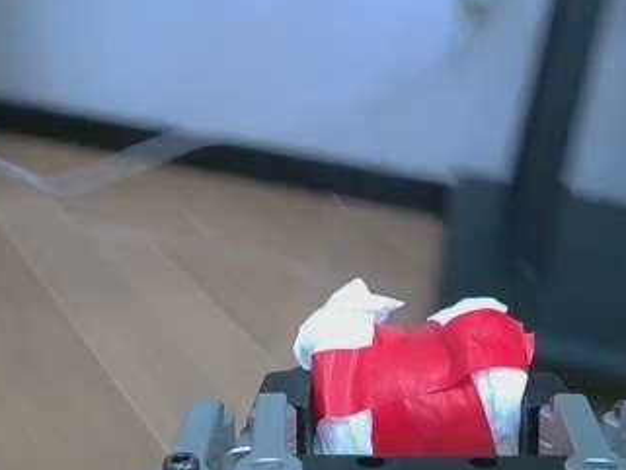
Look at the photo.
Looking through the camera, the point at x=484, y=155 is about 1.063 m away.
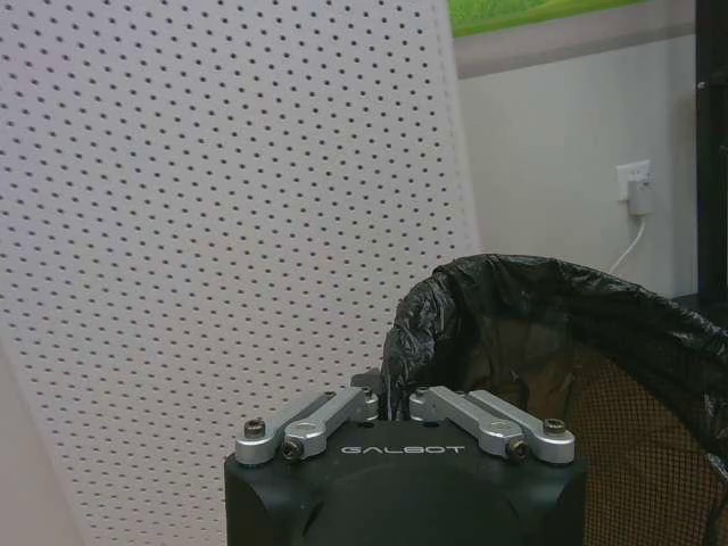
Looking through the camera, the point at x=203, y=405 is about 0.507 m away.
